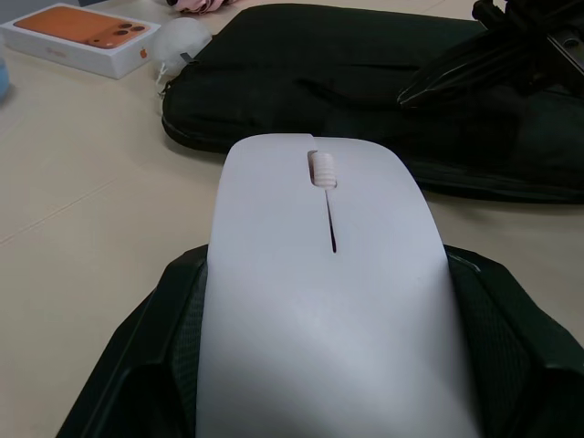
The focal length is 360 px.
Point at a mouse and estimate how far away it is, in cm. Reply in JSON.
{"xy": [333, 337], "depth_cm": 7.0}
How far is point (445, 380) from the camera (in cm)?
7.0
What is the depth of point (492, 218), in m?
0.23
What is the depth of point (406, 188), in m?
0.10
